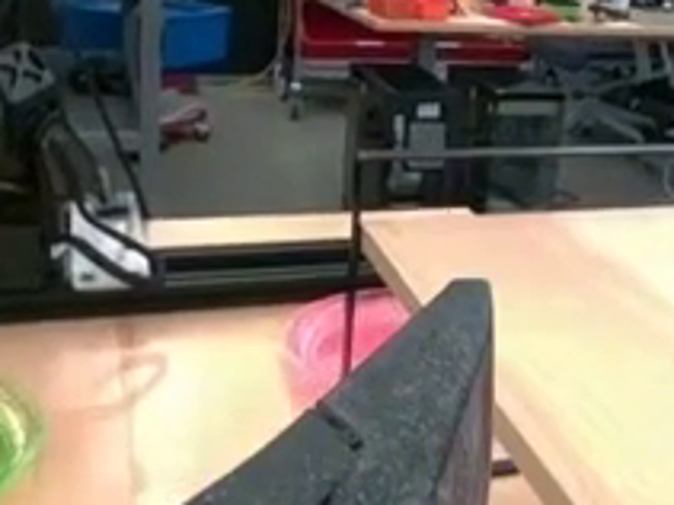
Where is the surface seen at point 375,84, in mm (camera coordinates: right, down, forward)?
(120, -504, 3085)

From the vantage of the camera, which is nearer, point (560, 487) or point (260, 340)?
point (560, 487)

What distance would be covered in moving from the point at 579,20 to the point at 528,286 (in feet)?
9.196

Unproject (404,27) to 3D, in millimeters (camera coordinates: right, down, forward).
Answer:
(190, -630, 2850)

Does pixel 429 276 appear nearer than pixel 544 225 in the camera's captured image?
Yes

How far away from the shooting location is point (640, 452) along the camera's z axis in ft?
1.001

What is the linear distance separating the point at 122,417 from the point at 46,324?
0.134m

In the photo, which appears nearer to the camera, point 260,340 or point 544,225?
point 544,225

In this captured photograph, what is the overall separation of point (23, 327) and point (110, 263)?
2.76 inches

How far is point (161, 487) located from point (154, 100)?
2486 mm

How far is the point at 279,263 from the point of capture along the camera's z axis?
0.773m

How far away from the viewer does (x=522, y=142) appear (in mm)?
3102

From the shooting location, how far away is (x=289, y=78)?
4.498 metres

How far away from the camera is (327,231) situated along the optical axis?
2.779 feet

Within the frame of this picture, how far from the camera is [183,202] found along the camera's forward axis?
3258mm

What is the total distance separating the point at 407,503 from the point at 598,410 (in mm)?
275

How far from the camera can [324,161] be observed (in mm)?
3711

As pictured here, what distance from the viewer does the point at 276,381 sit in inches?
25.19

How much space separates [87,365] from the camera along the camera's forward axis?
25.62 inches

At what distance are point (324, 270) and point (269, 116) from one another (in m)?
3.510

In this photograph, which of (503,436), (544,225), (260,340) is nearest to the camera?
(503,436)

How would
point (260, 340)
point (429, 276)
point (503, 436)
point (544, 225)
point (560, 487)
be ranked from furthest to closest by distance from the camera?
point (260, 340) → point (544, 225) → point (429, 276) → point (503, 436) → point (560, 487)

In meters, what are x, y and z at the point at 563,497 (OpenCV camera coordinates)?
(0.063, 0.067, 0.288)
